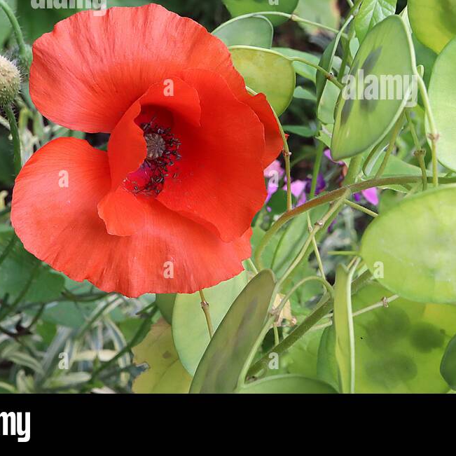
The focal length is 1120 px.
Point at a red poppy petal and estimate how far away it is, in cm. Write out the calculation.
Position in the image: (101, 253)
Edges: (15, 185), (227, 279)
Apparent size = sqrt((227 - 15)^2 + (279 - 185)^2) = 232 px
Actual size: about 6.3 cm
Depth = focal length * actual size / apparent size = 1120 * 6.3 / 232 = 30.4 cm
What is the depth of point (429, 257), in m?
0.265
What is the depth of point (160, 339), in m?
0.354
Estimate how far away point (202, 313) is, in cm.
32.5
